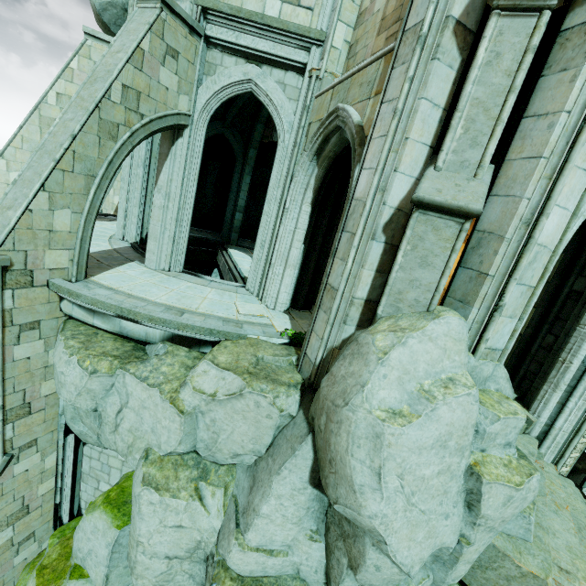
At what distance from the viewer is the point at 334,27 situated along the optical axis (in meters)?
7.00

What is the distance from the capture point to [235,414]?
5031 mm

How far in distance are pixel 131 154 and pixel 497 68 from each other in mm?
11210

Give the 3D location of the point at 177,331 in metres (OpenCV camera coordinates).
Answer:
(-2.50, 0.84, 6.32)

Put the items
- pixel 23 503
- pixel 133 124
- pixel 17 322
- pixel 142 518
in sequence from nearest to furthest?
pixel 142 518, pixel 17 322, pixel 133 124, pixel 23 503

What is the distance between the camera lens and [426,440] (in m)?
3.28

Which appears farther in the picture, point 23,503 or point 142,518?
point 23,503

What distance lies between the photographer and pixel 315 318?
5453 mm

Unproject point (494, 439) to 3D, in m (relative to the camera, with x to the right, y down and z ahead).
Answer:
(2.55, 1.86, 3.71)

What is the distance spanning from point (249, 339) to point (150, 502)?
10.7 ft

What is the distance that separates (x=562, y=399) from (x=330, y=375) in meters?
5.58

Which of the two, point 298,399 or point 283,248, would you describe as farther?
point 283,248

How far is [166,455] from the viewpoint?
5398 millimetres

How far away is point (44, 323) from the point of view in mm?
6621

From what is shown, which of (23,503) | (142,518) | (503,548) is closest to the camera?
(503,548)

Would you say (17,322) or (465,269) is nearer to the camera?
(465,269)

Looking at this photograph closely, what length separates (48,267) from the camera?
20.7 feet

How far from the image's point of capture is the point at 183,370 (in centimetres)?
589

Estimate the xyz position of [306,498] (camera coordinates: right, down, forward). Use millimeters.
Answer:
(208, 3223, 4594)

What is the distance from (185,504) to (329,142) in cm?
780

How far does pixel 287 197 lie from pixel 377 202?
155 inches

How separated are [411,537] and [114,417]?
5.46 metres

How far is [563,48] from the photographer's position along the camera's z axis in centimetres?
342
